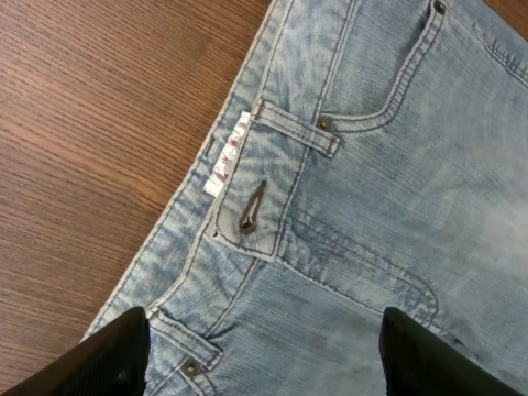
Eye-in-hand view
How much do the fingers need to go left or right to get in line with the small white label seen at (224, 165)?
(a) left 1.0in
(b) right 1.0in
(a)
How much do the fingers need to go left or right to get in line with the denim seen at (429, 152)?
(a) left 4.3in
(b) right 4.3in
(b)
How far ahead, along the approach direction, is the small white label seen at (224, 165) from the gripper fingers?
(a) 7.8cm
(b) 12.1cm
(b)
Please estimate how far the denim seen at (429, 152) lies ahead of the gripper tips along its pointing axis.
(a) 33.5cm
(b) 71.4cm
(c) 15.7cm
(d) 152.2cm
(c)
